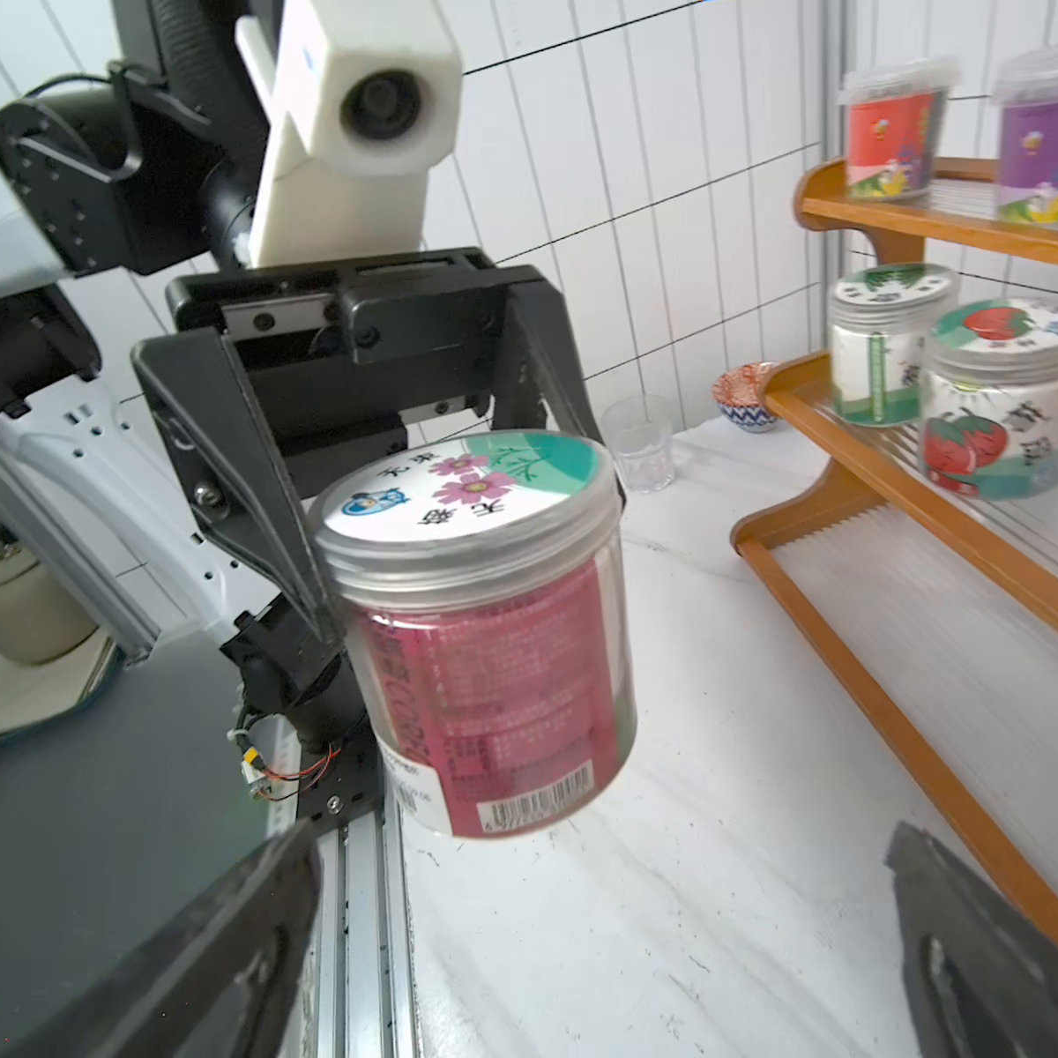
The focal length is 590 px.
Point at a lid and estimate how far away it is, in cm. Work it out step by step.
Pixel: (479, 516)
Endpoints: (319, 558), (616, 484)
Span in the image = √((616 - 319)² + (558 - 484)²) = 306 px
Actual span ≈ 6.8 cm
Distance from the camera = focal length · actual span / span in the image = 590 · 6.8 / 306 = 13.1 cm
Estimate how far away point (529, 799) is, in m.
0.141
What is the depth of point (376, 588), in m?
0.125
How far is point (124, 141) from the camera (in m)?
0.236
